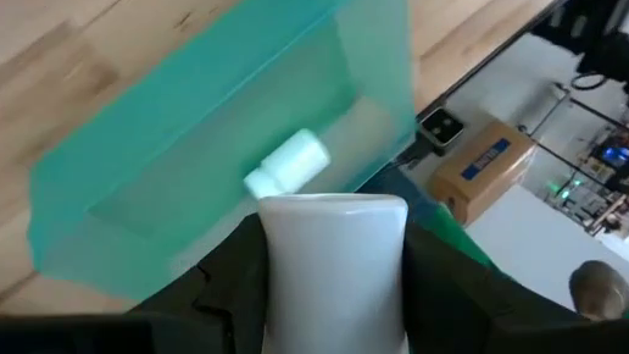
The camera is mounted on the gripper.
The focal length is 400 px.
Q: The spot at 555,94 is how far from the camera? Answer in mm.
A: Around 3471 millimetres.
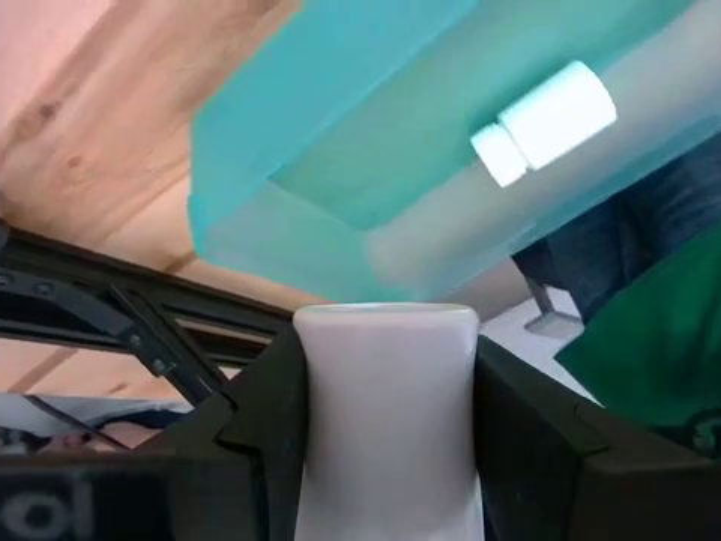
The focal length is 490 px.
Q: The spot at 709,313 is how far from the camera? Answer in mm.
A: Around 726 millimetres.
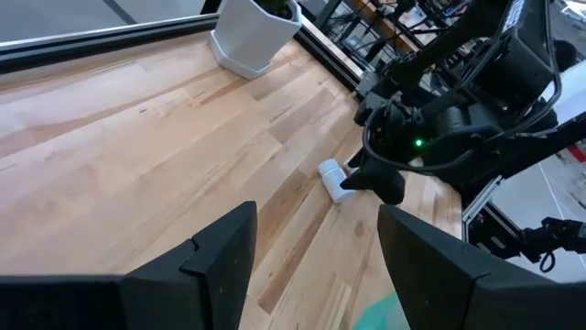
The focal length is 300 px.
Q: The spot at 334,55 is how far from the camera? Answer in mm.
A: Around 859 millimetres.
